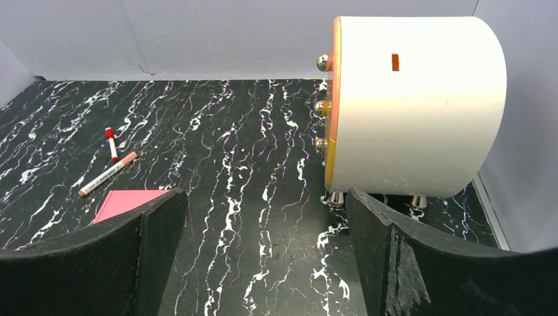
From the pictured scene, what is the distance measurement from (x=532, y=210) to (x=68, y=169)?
0.795 metres

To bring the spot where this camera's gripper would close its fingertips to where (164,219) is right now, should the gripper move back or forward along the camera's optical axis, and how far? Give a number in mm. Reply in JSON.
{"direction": "back", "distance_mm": 29}

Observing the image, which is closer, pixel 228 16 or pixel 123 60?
pixel 228 16

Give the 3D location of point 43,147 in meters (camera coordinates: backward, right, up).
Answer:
(-0.625, -0.524, 0.031)

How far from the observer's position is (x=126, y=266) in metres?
0.089

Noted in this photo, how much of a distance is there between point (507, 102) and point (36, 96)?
3.553 ft

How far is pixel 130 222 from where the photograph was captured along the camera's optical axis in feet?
0.311

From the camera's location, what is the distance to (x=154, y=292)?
4.36 inches

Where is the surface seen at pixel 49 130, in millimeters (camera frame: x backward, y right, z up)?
(-666, -542, 71)

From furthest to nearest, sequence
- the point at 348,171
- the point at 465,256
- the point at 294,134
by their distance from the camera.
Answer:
1. the point at 294,134
2. the point at 348,171
3. the point at 465,256

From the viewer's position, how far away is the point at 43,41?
0.769m

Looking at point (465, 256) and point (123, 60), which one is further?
point (123, 60)

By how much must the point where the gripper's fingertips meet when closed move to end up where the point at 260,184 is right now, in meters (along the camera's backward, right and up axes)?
(-0.359, -0.025, -0.023)

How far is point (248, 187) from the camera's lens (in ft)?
1.654

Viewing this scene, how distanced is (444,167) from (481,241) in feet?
0.548

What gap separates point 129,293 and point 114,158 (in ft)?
1.850

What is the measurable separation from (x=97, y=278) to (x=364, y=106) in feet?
0.892

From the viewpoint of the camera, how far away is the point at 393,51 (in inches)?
11.81

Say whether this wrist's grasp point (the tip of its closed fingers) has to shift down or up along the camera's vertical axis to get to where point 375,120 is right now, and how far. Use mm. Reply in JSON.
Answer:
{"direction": "up", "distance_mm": 60}

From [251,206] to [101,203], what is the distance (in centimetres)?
27.4

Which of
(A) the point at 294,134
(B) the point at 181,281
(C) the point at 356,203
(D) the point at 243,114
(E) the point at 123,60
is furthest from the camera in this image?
(E) the point at 123,60

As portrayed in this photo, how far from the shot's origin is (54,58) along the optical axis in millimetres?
806

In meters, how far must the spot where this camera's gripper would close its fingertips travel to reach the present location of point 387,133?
0.201

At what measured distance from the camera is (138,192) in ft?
1.585

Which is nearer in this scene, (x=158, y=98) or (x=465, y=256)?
(x=465, y=256)

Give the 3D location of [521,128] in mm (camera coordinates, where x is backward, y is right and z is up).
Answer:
(-414, 355, 47)

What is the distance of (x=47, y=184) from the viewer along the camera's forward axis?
549 millimetres
